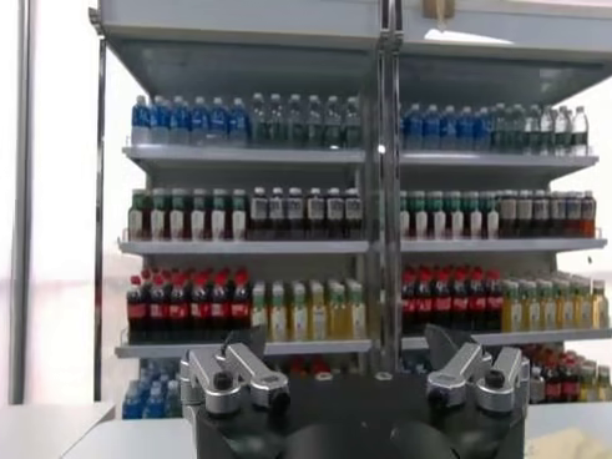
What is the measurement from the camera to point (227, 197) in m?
1.517

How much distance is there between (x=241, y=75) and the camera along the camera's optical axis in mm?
1633

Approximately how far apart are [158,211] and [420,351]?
1181 mm

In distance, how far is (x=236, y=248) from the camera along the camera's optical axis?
1.466 metres

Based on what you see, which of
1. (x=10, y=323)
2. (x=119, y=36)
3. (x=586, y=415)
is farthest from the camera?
(x=10, y=323)

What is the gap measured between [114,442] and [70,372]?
1.756 metres

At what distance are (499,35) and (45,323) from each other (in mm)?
2385

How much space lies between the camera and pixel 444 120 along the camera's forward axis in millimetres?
1631

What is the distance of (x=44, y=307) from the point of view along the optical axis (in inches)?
81.50

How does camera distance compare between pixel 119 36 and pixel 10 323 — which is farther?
pixel 10 323

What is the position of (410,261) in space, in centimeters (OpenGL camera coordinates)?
(46.6, -14.1, -180.2)

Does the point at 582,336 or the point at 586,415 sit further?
the point at 582,336

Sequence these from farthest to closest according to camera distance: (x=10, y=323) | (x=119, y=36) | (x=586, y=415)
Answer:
(x=10, y=323) > (x=119, y=36) > (x=586, y=415)

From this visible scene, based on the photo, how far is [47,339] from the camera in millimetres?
2069

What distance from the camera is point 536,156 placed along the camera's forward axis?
1.589 metres

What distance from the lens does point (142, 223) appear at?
4.827 ft

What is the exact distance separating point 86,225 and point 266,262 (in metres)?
0.996

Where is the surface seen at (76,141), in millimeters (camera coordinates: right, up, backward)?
(-1153, 442, -2102)

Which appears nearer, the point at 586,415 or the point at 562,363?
the point at 586,415

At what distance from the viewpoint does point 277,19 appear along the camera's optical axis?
1371 millimetres

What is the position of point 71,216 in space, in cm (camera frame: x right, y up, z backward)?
(-117.2, 6.5, -209.1)

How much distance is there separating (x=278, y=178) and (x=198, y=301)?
60.5 cm

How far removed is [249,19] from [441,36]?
665 millimetres
